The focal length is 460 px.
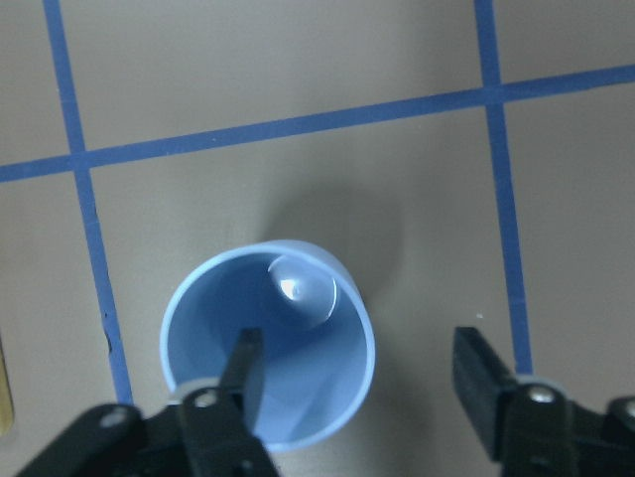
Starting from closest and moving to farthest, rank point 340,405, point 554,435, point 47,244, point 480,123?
point 554,435
point 340,405
point 480,123
point 47,244

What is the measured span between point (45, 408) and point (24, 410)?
14 mm

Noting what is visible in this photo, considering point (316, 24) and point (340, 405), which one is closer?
point (340, 405)

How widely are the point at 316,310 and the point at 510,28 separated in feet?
0.613

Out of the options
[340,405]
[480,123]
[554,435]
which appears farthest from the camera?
[480,123]

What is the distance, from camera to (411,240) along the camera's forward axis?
26.2cm

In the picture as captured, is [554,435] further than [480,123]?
No

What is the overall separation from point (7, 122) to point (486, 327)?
301 mm

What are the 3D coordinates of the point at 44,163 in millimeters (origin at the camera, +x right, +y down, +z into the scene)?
(-165, -43, 270)

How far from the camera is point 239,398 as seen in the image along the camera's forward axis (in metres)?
0.117

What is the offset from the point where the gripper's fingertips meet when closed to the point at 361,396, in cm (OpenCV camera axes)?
(0.1, 1.8, 0.7)

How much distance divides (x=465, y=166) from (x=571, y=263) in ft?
0.265

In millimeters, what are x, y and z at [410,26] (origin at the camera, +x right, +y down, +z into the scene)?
(46, -114, 251)

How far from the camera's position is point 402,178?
0.259m

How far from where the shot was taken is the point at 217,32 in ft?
0.844

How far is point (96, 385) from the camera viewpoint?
0.282 m

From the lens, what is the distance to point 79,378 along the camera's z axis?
0.283m

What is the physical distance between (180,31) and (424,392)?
0.248 metres

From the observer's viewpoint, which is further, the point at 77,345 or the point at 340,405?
the point at 77,345

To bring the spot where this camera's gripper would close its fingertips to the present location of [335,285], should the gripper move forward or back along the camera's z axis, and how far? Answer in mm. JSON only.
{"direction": "forward", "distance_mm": 104}

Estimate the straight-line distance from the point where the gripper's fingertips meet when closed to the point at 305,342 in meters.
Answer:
0.095

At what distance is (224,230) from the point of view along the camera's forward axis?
26.8 centimetres

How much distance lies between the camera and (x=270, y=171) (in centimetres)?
26.3

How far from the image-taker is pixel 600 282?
25.9cm

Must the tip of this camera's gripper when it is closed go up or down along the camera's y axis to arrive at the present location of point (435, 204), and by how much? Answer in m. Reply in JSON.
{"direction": "up", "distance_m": 0.057}

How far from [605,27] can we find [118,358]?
1.089ft

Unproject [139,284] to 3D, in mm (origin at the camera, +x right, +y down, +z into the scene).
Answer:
(-110, 28, 274)
